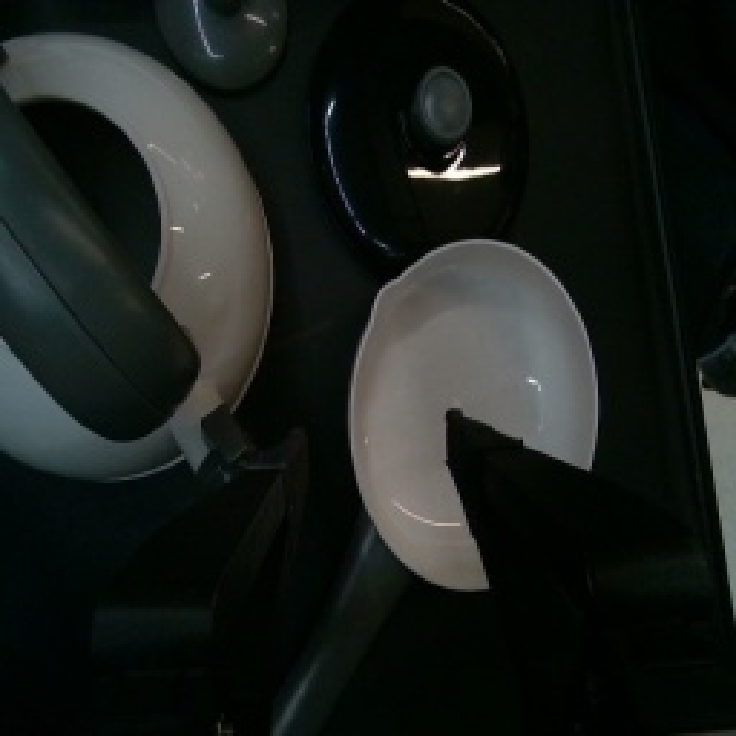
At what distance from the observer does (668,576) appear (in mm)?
72

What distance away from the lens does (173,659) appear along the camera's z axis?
6.9 centimetres

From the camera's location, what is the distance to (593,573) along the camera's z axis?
2.81 inches

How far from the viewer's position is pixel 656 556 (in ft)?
0.24

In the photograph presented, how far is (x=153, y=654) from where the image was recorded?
6.9cm

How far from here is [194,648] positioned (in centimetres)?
6.9

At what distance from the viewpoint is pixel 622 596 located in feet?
0.23
